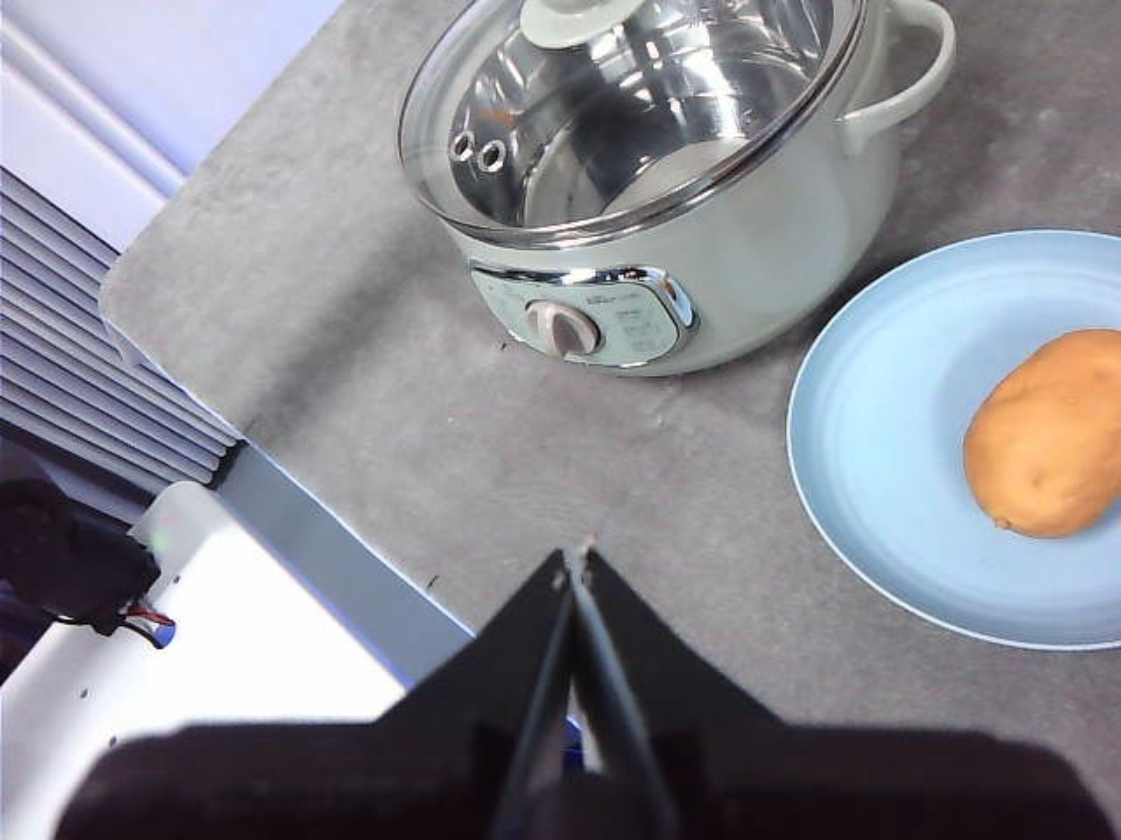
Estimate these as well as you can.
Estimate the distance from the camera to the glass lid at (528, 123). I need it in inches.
18.9 in
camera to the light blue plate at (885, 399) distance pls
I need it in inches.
15.5 in
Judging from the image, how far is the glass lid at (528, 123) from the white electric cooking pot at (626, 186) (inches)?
3.1 in
